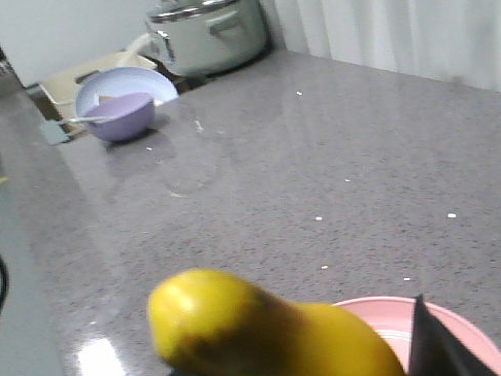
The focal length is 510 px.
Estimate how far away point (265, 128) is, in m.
0.804
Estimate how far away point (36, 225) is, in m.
0.706
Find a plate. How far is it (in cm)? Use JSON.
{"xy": [124, 80], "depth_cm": 111.8}
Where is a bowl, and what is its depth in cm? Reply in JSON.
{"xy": [132, 123], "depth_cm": 87.9}
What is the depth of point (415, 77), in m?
0.826
